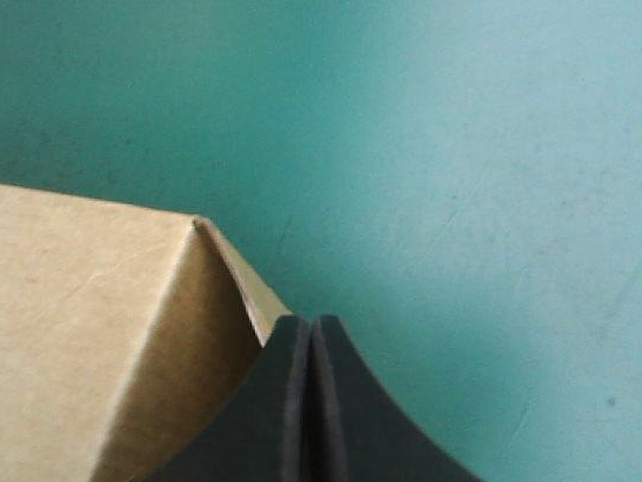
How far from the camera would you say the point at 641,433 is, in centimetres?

Around 25.7 cm.

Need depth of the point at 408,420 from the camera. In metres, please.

Around 0.085 m.

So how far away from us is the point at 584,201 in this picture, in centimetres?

Around 26.7 cm.

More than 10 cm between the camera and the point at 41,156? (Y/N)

Y.

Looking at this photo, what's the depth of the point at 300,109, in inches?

Around 11.9 in.

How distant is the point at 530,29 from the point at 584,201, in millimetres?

Around 85 mm.

